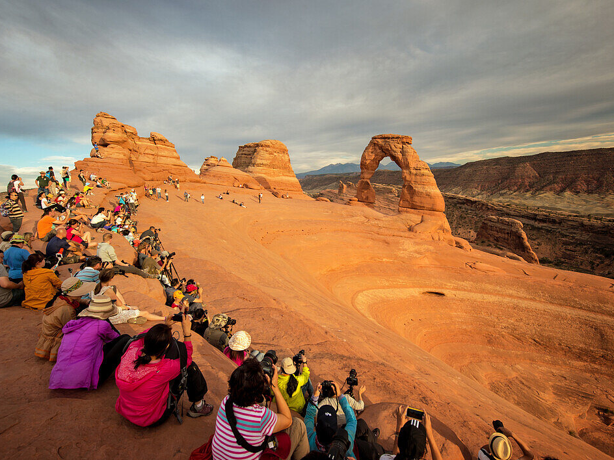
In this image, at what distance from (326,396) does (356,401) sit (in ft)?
2.64

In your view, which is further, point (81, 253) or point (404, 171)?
point (404, 171)

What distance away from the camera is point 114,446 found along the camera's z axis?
247 cm

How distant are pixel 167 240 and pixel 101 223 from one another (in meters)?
2.55

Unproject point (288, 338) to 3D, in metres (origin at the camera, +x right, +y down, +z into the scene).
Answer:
(-0.43, 2.54, 6.02)

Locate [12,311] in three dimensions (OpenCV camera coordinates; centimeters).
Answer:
(-517, 144, 454)

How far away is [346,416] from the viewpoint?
3.37 metres

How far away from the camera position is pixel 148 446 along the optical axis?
8.56 feet

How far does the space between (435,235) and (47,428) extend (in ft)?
75.5

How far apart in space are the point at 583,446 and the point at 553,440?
117 cm

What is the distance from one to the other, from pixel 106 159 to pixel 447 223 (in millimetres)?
35136

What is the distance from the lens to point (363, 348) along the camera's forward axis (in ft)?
21.3

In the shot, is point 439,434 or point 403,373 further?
point 403,373

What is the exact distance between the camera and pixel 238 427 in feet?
7.06

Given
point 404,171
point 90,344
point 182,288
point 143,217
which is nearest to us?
point 90,344

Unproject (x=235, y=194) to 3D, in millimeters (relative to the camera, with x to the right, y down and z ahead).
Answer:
(-8644, -4302, 31313)

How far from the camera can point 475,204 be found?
45.4 m

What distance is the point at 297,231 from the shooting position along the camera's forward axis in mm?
18817

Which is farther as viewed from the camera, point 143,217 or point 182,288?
point 143,217

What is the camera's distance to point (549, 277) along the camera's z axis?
14814 millimetres

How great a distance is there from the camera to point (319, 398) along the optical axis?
3.63 metres

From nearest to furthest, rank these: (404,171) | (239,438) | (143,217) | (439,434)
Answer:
1. (239,438)
2. (439,434)
3. (143,217)
4. (404,171)

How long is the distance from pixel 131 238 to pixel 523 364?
18.2 m
